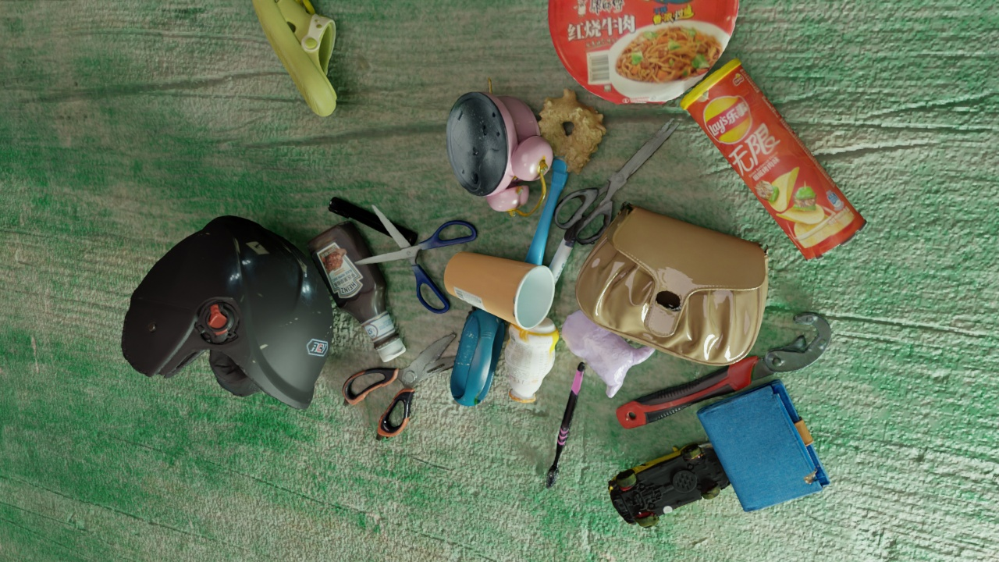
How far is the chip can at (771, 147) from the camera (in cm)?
73.7
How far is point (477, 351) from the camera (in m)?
0.892
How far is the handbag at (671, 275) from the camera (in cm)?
79.3
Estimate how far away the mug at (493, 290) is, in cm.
87.5
